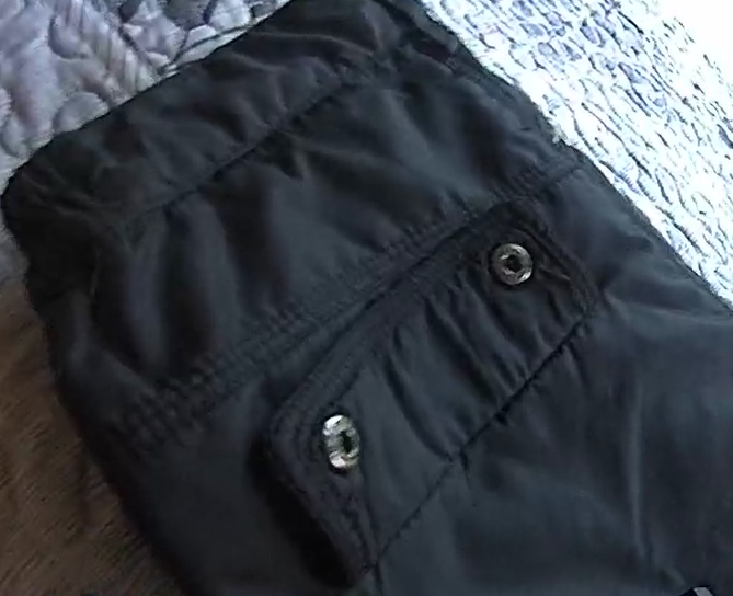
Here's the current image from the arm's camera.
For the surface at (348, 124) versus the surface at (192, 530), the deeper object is the surface at (348, 124).
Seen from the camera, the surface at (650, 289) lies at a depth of 21.7 cm.
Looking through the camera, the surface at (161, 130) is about 16.6 cm away.
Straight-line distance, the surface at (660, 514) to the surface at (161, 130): 18.1 cm.
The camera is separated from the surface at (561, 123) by 35.6 cm.
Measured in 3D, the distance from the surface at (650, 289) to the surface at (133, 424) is 17.2 cm.
